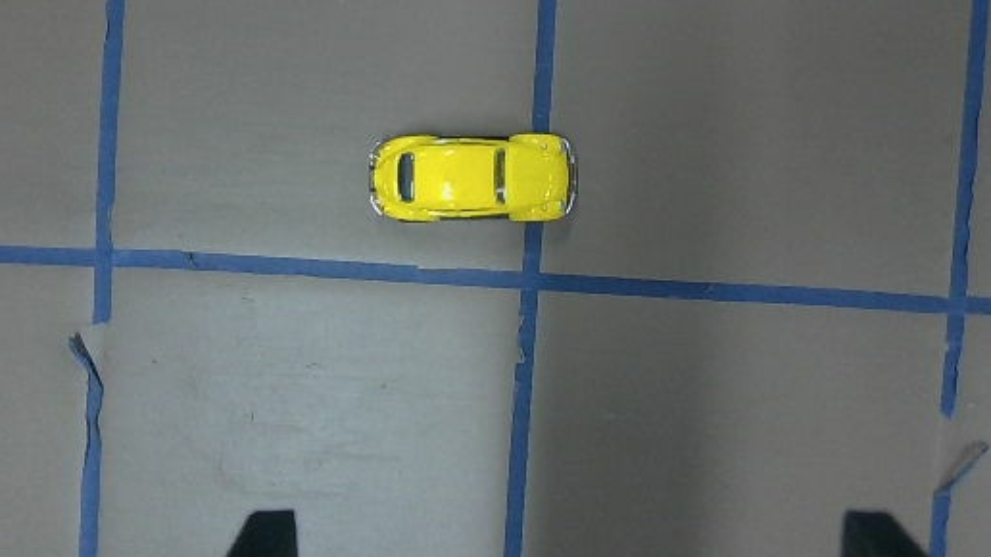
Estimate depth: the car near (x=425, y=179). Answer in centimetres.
47.0 centimetres.
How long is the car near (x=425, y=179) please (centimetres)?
11.2 centimetres.
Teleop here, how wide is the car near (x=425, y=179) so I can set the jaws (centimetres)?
4.2 centimetres.
